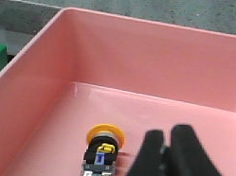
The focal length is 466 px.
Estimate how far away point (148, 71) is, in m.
0.565
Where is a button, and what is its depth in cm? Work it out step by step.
Pixel: (98, 160)
Edge pixels: (83, 163), (115, 169)
Apparent span = √((115 - 83)² + (169 - 163)²) = 33 px
True span ≈ 3.0 cm
Distance from the camera = focal length · true span / apparent span = 466 · 3.0 / 33 = 42.4 cm
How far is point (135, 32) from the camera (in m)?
0.545
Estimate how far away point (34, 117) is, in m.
0.496
